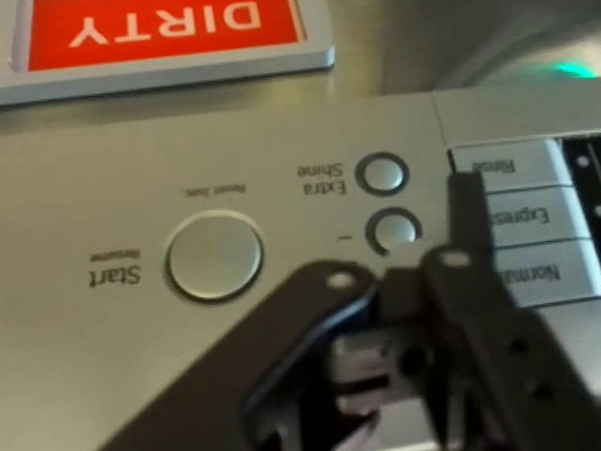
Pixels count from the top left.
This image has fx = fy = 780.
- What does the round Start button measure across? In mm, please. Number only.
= 20
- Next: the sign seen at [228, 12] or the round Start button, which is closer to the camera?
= round Start button
